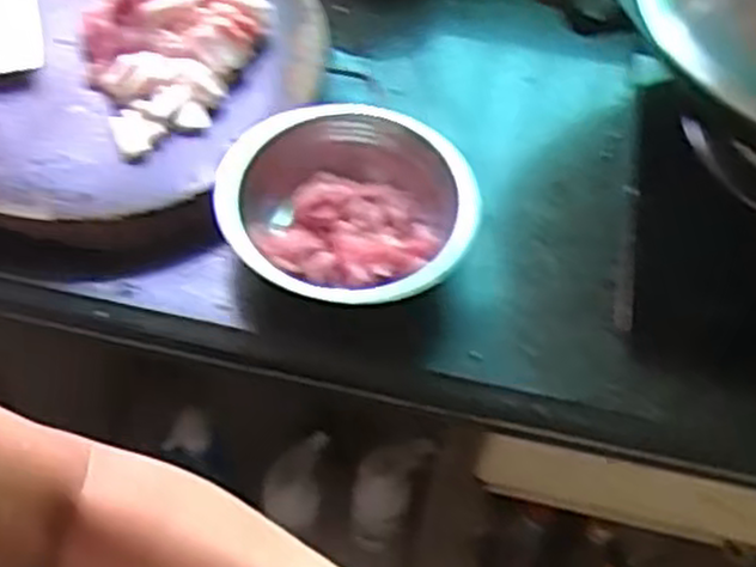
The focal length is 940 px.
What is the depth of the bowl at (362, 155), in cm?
65.1
